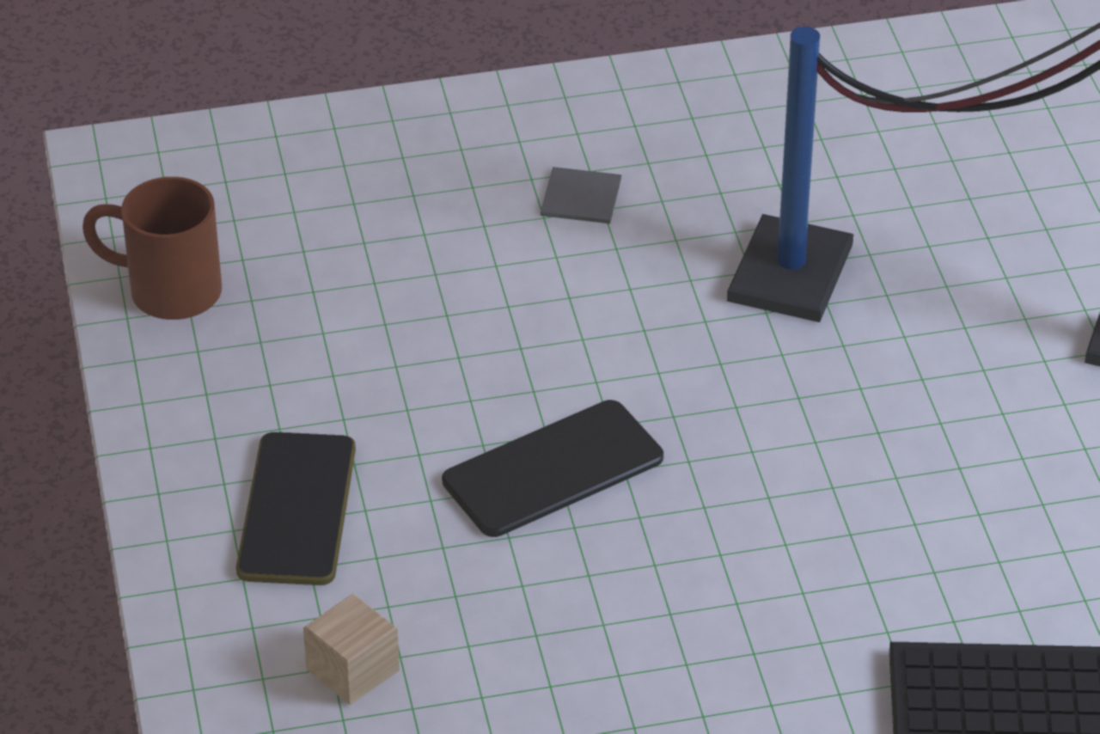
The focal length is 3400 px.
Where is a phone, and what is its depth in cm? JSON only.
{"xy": [296, 509], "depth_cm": 243.1}
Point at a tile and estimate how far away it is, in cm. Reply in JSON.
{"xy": [581, 195], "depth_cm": 268.6}
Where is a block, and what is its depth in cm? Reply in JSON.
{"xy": [351, 649], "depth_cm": 228.4}
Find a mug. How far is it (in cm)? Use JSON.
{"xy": [165, 246], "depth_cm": 253.7}
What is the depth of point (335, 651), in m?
2.284
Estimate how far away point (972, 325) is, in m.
2.582
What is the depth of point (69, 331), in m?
3.473
